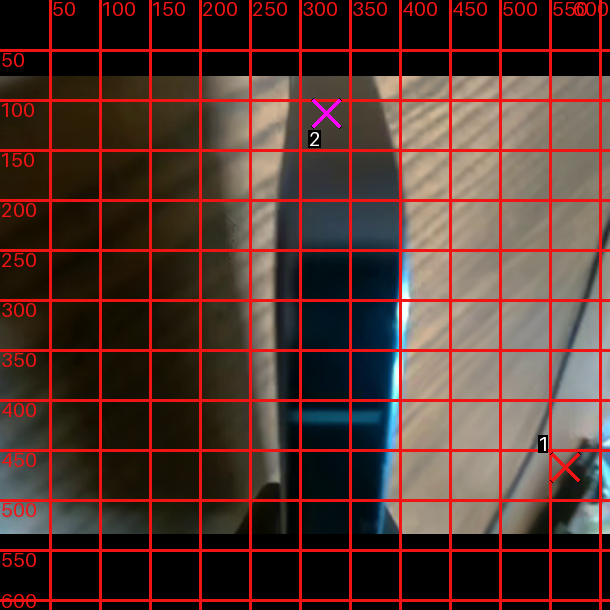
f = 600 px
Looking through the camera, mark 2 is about 6.4 centimeters away.
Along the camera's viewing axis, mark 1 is 57.8 centimeters out.
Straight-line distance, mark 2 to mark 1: 60.3 centimeters.
